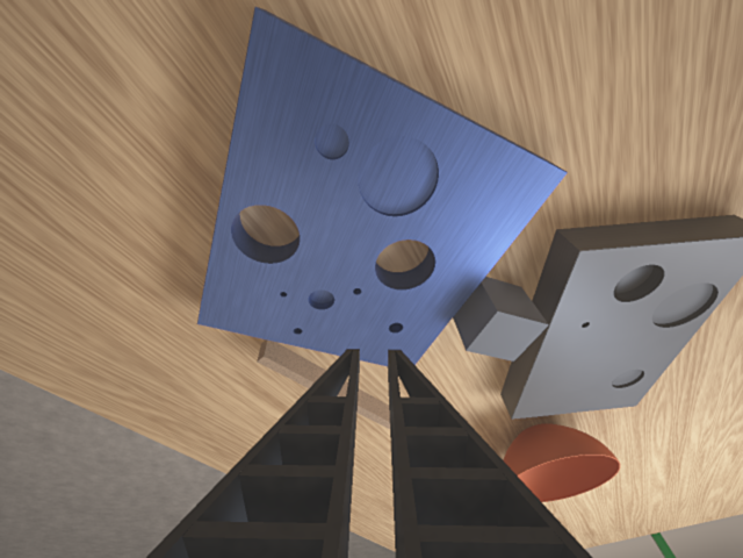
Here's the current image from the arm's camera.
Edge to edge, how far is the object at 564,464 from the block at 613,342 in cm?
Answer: About 4cm
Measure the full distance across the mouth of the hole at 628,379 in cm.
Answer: About 3cm
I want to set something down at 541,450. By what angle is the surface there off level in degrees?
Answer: About 75°
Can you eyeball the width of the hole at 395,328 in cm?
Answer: About 1cm
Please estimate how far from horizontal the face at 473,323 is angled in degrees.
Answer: About 90°
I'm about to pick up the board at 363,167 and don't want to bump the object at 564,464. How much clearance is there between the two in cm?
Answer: About 18cm
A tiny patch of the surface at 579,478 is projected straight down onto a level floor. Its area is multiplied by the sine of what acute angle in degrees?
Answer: About 17°
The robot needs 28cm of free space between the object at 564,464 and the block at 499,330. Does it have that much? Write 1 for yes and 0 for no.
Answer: 0
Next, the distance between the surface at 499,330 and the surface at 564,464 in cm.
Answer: About 30cm
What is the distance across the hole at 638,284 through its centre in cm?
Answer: About 3cm
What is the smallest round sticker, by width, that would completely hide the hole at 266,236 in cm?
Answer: About 4cm
